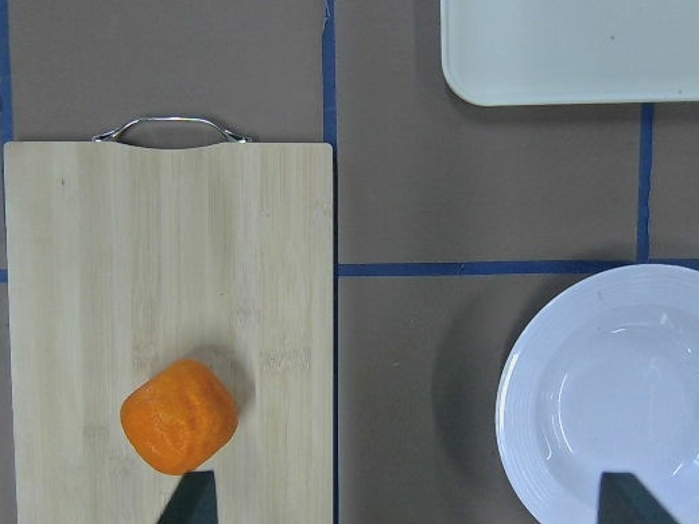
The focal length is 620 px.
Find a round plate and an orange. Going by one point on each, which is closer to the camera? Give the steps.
Round plate: pixel (639, 407), depth ≈ 48.6 cm
Orange: pixel (178, 418), depth ≈ 42.4 cm
Comparison: 42.4 < 48.6
Closer: orange
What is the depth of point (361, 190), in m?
0.47
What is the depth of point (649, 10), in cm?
46.4
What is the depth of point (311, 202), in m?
0.46
